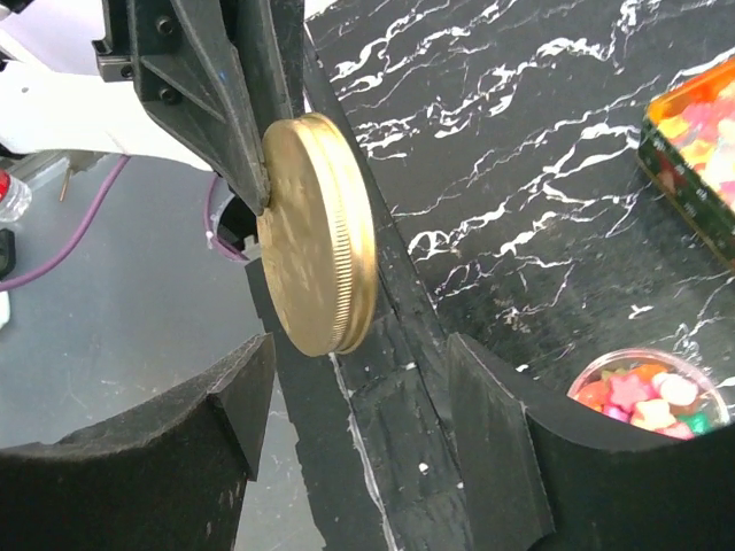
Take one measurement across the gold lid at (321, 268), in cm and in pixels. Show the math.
Physical span ≈ 7.4 cm
Opposite edges: (297, 119), (335, 350)
Span in the image = √((335 − 297)² + (350 − 119)²) = 234 px
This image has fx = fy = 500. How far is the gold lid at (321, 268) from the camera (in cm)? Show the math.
Distance from the camera = focal length × physical span ÷ span in the image = 500 × 7.4 ÷ 234 = 15.8 cm
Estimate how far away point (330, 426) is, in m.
0.404
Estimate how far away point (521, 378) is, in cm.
10.5
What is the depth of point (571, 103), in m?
0.434
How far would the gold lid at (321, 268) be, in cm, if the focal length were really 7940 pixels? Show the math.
Distance from the camera = focal length × physical span ÷ span in the image = 7940 × 7.4 ÷ 234 = 251.1 cm
